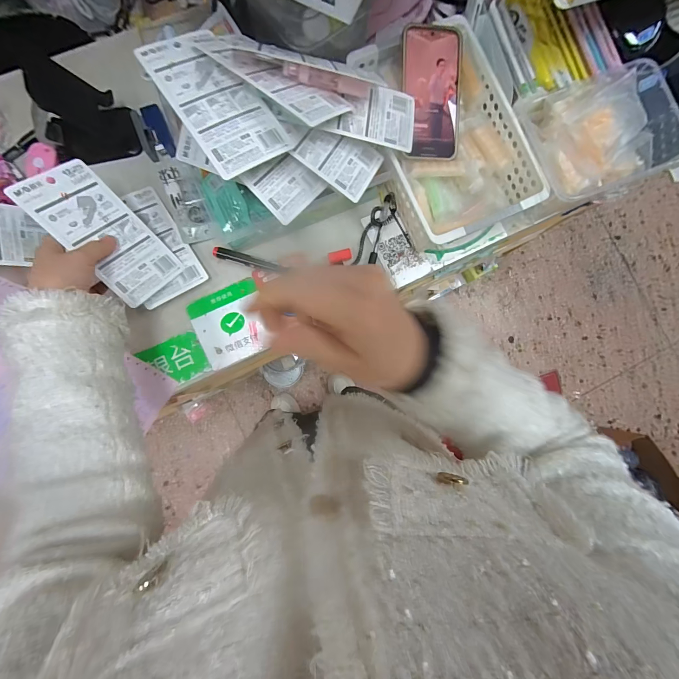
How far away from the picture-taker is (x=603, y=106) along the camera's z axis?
1.316 feet

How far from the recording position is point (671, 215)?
4.776 feet

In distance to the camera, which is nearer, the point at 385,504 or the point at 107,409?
the point at 385,504

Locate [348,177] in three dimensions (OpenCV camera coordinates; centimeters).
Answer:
(1.0, -18.5, 37.7)

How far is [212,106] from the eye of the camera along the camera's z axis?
33.3 cm

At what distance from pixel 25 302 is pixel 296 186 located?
11.20 inches

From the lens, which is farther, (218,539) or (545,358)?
(545,358)

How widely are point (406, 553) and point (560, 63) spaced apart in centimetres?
56.7

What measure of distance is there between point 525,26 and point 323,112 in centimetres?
30.6

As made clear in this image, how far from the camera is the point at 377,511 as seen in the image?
0.195 metres

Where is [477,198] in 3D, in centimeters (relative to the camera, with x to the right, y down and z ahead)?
(18.1, -18.6, 43.5)

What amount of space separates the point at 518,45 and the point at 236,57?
0.339 m

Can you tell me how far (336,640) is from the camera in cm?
14.9

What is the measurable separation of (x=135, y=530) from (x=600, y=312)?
1.760 meters

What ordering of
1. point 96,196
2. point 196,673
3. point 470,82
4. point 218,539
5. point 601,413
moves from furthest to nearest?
point 601,413, point 470,82, point 96,196, point 218,539, point 196,673

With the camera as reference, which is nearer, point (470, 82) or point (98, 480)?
point (98, 480)

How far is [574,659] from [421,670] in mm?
62

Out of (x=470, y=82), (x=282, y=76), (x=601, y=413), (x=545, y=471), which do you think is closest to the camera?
(x=545, y=471)

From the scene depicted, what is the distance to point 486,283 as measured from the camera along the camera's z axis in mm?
1423

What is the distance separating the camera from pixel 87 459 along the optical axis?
28.3 cm

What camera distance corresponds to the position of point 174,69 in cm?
33.2

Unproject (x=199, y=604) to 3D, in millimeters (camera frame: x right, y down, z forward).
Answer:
(-70, 133, 166)

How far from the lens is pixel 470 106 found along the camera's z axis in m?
0.436
